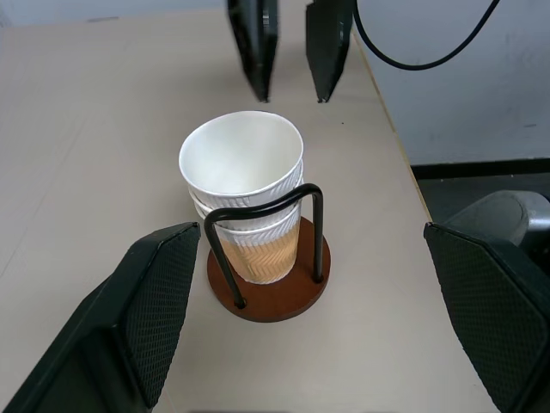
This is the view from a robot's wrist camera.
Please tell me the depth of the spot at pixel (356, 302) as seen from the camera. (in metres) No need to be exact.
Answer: 0.26 metres
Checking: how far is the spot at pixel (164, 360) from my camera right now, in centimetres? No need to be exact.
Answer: 8 centimetres
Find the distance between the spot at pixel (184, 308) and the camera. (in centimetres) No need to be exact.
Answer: 9 centimetres
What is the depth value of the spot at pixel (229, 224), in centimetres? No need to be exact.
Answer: 19 centimetres
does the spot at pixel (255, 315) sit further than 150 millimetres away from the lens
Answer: Yes
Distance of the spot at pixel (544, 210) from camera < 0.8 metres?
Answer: Yes
